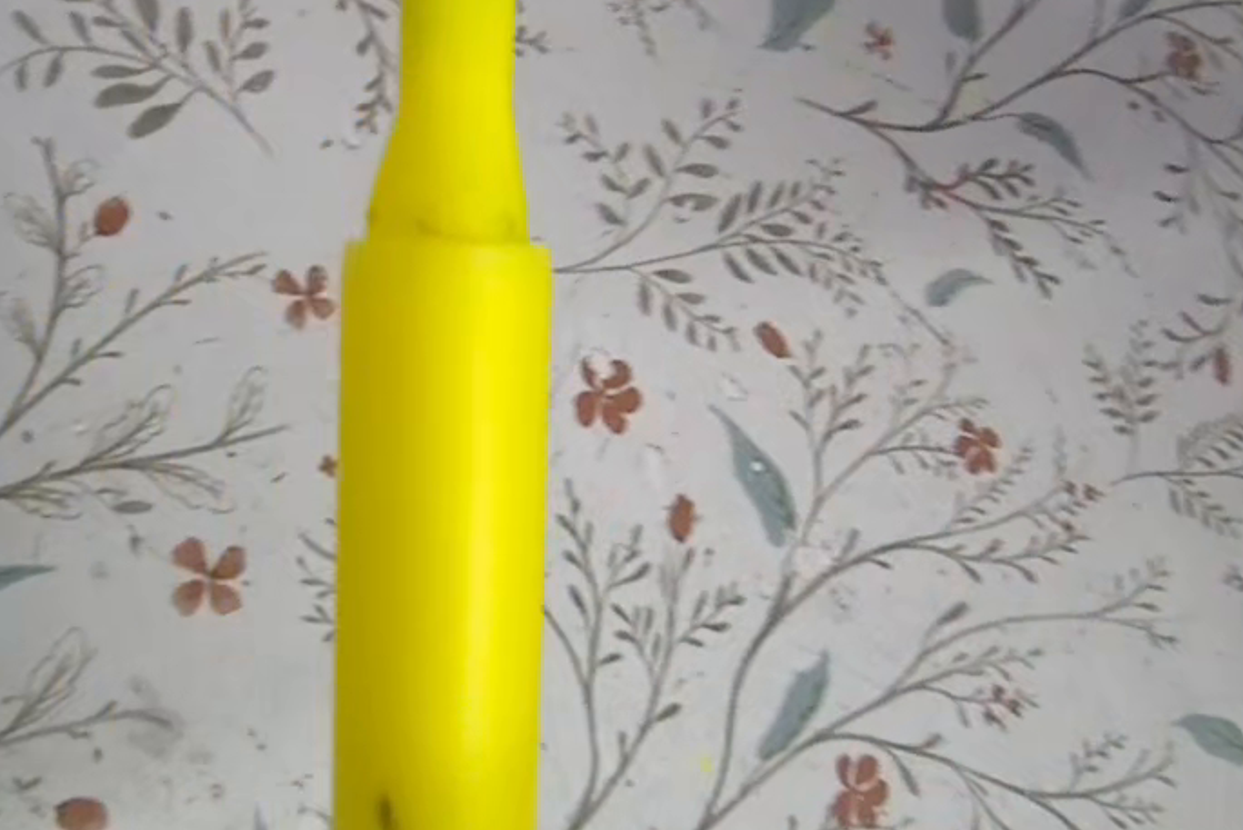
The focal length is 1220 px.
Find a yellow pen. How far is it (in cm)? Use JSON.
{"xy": [441, 284], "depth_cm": 8.1}
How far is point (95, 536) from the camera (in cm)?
21.2
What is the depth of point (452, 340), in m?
0.082
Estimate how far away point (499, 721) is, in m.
0.084
